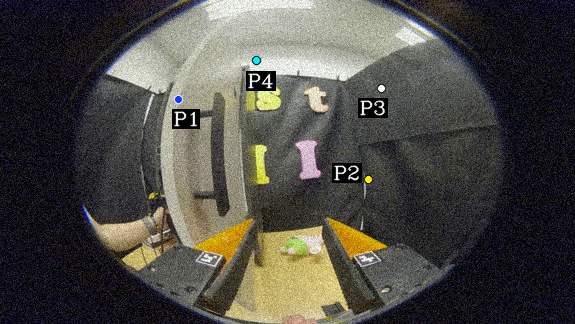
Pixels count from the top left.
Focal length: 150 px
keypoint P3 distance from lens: 62 centimetres
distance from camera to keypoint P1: 8 centimetres
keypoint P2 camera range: 86 centimetres
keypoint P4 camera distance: 90 centimetres
